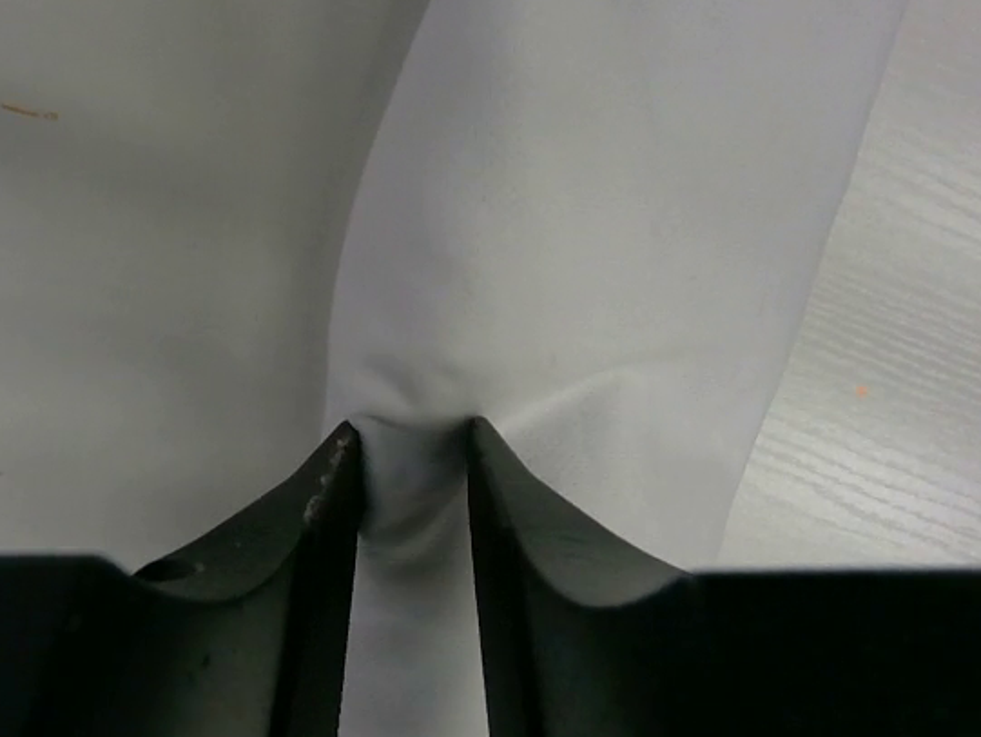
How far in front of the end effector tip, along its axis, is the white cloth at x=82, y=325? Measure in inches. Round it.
1 inch

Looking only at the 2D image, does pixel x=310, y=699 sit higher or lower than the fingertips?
Lower

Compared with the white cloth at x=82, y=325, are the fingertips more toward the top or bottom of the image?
Bottom

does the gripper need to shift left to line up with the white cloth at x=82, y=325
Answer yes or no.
Yes

